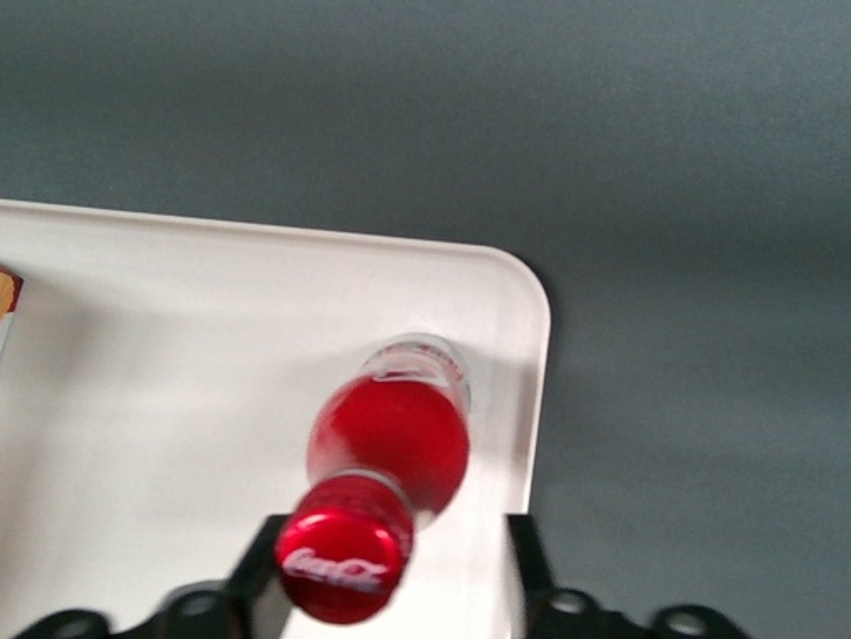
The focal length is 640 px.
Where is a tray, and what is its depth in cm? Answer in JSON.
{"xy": [179, 346], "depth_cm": 31.9}
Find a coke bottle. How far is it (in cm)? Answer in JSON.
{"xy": [389, 434], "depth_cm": 17.1}
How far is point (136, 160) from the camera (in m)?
0.31
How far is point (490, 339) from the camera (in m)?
0.31
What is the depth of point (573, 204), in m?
0.31
